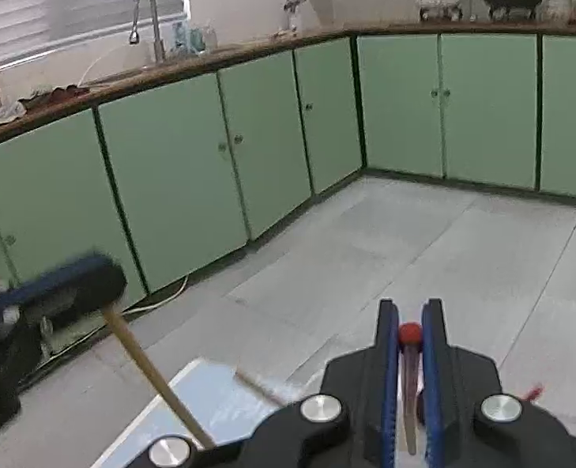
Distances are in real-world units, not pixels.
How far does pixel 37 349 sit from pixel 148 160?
1.519 m

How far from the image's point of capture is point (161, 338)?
157.0cm

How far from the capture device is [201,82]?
1.648 m

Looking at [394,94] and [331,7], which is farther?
[331,7]

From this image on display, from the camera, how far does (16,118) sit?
4.150 feet

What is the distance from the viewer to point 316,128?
2175 millimetres

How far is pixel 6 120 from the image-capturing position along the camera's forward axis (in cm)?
126.3

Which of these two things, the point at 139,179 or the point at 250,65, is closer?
the point at 139,179

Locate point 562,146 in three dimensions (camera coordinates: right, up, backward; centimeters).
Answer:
(111.8, 35.7, -174.2)

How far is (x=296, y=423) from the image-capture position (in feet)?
0.255

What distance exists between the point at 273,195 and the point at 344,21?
144.4cm

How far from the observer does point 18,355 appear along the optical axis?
0.451 ft

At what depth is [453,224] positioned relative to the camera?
1901mm

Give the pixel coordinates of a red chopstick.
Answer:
(408, 391)

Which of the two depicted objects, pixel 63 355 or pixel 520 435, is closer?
pixel 520 435

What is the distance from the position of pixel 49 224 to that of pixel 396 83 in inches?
64.37

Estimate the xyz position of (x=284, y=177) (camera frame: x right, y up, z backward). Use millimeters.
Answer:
(-15, 239, -2069)

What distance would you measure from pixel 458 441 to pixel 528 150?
81.88 inches
